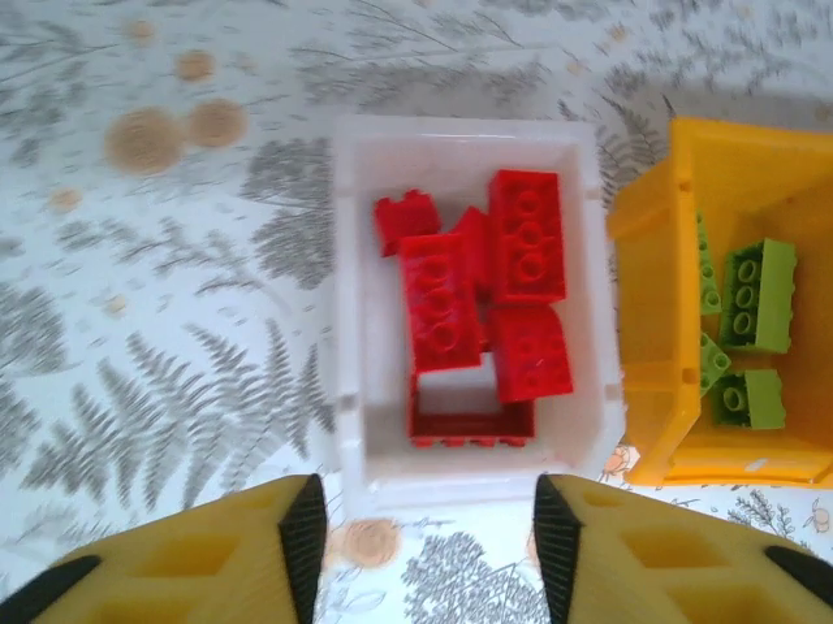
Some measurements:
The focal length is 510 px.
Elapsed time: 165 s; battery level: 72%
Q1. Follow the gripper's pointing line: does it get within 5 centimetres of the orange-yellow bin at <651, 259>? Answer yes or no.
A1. no

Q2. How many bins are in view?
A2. There are two bins in view.

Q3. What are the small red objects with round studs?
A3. Toy building bricks

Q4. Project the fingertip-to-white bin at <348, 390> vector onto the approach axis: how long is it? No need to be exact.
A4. The white bin at <348, 390> is 10 centimetres ahead.

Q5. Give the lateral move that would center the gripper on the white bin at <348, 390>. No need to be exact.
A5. Roughly 3 centimetres left for the white bin at <348, 390>.

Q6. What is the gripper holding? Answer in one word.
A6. Nothing

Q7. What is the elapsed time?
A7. 165 s

